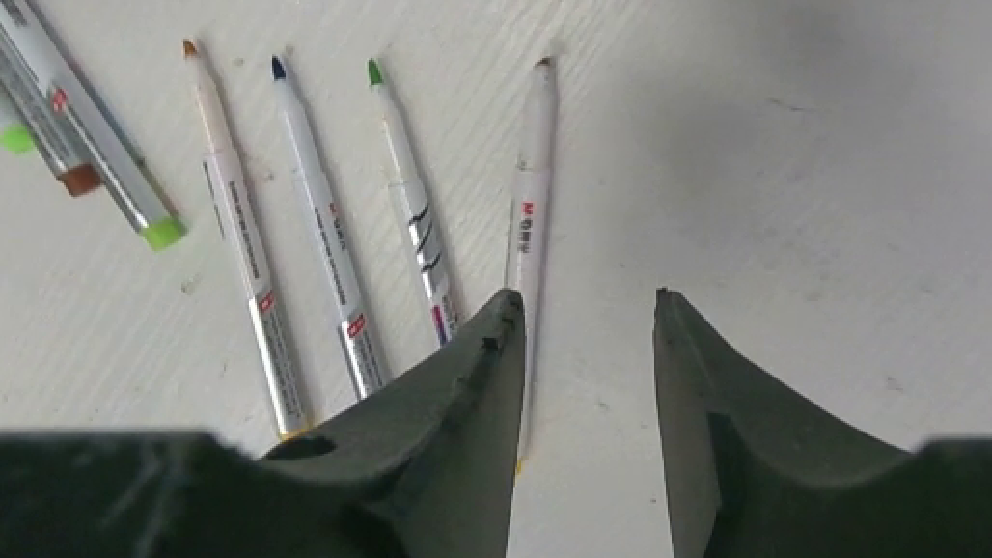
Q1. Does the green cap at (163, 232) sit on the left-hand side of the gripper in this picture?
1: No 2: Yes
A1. 2

